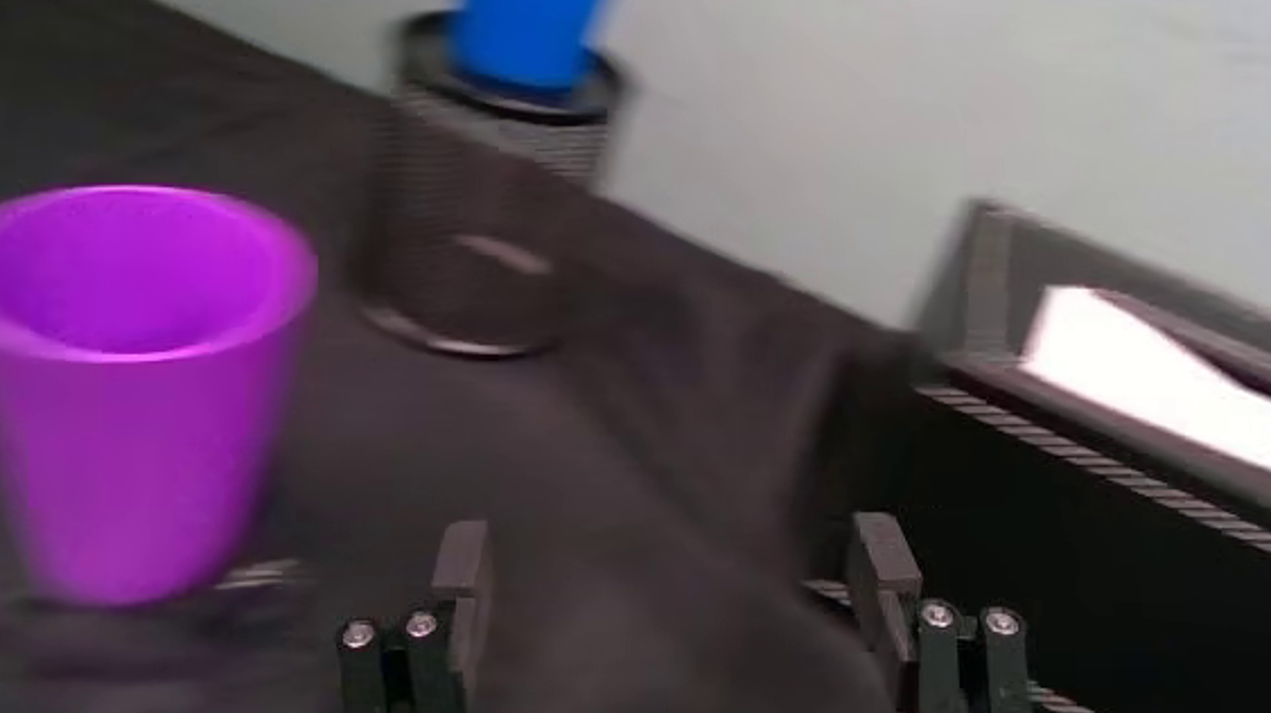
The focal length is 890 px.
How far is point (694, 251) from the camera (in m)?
0.426
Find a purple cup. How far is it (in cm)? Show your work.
Pixel: (123, 321)
Edge pixels: (87, 188), (226, 560)
Apparent span = √((226 - 87)² + (560 - 188)²) = 397 px
Real span ≈ 9.4 cm
Distance = focal length · real span / apparent span = 890 · 9.4 / 397 = 21.1 cm
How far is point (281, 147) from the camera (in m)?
0.407
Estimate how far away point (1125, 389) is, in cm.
21.7
